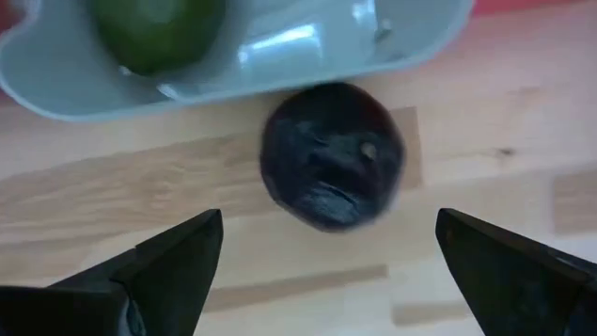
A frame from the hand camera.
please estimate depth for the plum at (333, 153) about 11.7cm
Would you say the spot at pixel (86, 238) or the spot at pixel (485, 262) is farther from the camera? the spot at pixel (86, 238)
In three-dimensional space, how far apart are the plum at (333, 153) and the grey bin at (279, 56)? about 7.4cm
